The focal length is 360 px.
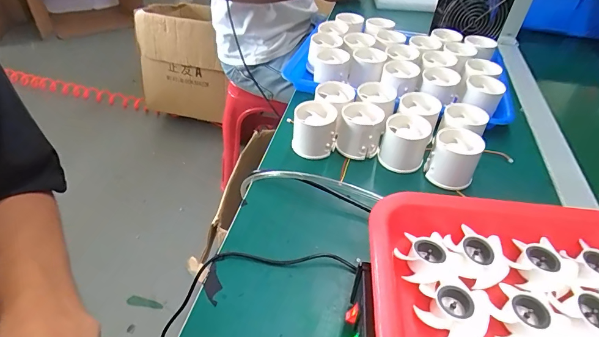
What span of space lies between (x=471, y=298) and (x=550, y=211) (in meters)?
0.105

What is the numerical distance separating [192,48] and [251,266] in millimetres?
1282

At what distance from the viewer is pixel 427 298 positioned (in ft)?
0.790

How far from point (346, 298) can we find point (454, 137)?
0.236m

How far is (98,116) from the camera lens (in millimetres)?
1809

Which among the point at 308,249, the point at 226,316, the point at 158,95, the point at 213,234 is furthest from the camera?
the point at 158,95

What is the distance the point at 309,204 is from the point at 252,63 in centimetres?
68.7

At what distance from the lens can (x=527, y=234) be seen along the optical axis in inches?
10.84

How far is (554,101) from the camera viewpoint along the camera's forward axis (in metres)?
1.014

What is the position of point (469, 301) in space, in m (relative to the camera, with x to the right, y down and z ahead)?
(0.109, 0.086, 0.234)

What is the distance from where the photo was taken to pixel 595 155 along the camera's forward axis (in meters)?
1.315

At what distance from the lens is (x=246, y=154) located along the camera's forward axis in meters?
0.943

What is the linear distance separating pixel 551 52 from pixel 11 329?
104.1 cm

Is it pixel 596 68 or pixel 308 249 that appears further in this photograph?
pixel 596 68

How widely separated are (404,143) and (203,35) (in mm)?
1192

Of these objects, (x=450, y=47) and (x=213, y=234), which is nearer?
(x=450, y=47)

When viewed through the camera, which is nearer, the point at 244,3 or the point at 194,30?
the point at 244,3

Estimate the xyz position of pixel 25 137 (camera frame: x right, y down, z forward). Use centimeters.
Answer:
(-23.0, -2.6, 30.6)

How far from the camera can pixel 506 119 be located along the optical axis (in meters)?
0.487

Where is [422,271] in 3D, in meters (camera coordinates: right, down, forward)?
(0.086, 0.072, 0.254)

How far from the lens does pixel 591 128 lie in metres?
1.250

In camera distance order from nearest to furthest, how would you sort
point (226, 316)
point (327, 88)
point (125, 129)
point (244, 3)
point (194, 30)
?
point (226, 316), point (327, 88), point (244, 3), point (194, 30), point (125, 129)

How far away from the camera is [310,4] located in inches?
40.11
